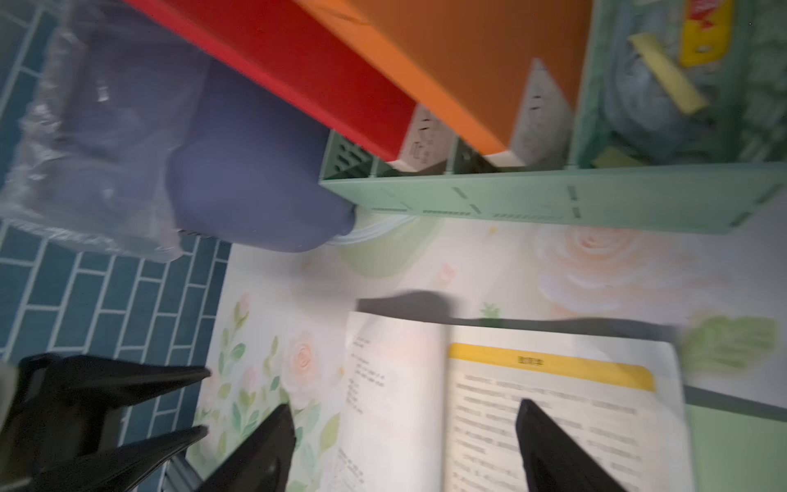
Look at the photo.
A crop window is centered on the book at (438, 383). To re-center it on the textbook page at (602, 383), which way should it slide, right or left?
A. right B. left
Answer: A
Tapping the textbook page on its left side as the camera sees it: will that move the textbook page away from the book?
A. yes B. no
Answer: A
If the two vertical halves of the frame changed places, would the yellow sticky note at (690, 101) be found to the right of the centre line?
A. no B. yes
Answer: A
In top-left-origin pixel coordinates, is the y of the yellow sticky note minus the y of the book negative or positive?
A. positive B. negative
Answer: B
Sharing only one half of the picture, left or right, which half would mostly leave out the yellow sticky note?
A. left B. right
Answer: A
